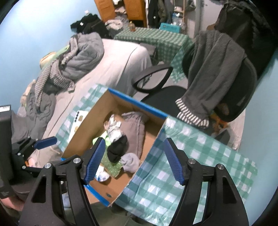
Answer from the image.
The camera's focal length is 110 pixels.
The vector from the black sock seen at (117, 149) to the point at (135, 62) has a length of 96.1 centimetres.
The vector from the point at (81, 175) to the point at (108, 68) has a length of 102.2 centimetres.
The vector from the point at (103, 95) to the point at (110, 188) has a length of 33.8 centimetres.
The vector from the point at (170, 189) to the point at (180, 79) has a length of 134.0 centimetres.
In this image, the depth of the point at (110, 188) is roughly 31.5 centimetres.
